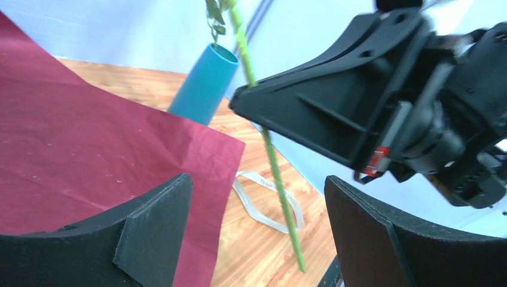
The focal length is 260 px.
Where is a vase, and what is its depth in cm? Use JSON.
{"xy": [199, 95], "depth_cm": 52.2}
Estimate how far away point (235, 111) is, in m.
0.128
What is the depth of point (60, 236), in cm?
5.2
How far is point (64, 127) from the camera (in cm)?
43.4
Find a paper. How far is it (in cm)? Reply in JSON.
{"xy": [94, 147], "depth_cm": 43.6}
